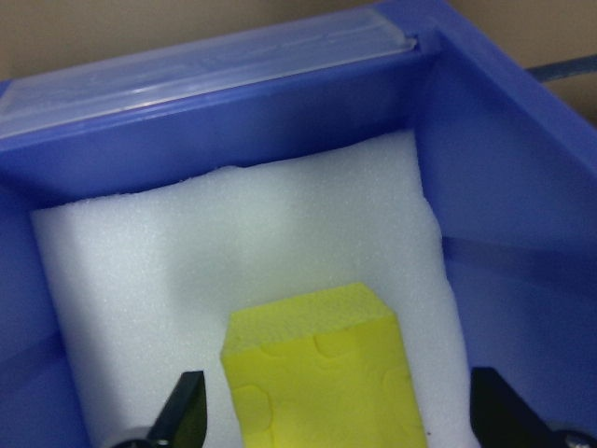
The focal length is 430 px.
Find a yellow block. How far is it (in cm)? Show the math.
Pixel: (323, 373)
Edge pixels: (233, 402), (406, 361)
Span in pixels = √((406 - 233)² + (402 - 361)²) = 178 px
Physical span ≈ 5.4 cm
Depth = focal length · physical span / span in pixels = 430 · 5.4 / 178 = 13.0 cm
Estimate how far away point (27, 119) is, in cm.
15.6
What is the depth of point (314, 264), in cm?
19.2
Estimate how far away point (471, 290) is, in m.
0.182
